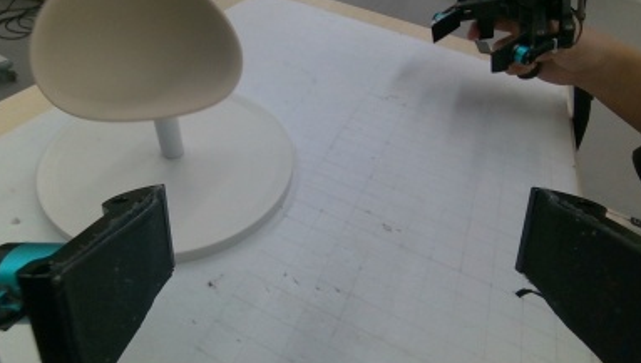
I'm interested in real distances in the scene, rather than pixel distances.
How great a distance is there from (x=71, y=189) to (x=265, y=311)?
176 mm

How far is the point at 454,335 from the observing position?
25.0 cm

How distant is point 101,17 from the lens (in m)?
0.21

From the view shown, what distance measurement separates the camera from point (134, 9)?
21.2 cm

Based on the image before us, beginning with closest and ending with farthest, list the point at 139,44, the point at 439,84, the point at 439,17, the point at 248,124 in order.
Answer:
the point at 139,44 → the point at 248,124 → the point at 439,17 → the point at 439,84

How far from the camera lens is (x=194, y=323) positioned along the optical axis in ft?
0.75

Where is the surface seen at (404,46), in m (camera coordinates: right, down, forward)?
(0.126, -0.204, 0.550)

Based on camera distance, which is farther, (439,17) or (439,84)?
(439,84)

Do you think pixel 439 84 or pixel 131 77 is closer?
pixel 131 77

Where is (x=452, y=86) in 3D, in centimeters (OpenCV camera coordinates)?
(17.5, -12.6, 48.5)

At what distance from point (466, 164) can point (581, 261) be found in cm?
31.7

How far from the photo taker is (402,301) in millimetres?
261

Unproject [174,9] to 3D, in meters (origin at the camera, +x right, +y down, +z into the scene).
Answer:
(-0.090, -0.106, 0.219)

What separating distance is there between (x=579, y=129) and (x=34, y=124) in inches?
25.39

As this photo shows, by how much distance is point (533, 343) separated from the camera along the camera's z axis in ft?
0.83

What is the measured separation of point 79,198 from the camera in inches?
10.50

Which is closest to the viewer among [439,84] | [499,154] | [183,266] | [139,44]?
[139,44]

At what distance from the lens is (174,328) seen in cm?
22.4

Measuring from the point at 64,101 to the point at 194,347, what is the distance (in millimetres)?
165

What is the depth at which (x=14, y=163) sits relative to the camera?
0.29m

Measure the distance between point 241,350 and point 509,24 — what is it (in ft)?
1.47

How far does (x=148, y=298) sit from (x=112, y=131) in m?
0.29

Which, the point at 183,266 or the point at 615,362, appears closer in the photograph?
the point at 615,362
